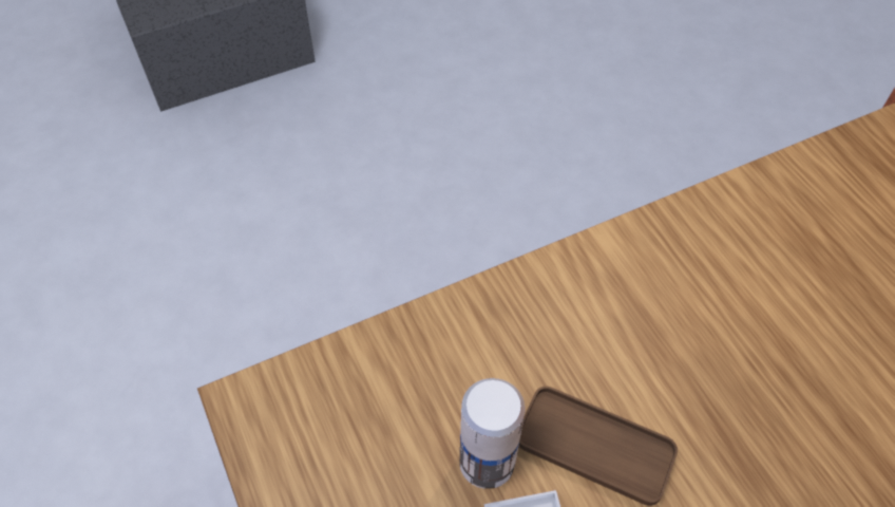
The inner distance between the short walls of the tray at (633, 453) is 6in.
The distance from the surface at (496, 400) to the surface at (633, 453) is 8in.
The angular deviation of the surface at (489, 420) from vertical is 90 deg.
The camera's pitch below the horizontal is 55 deg.
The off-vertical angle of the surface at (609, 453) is 90 deg.
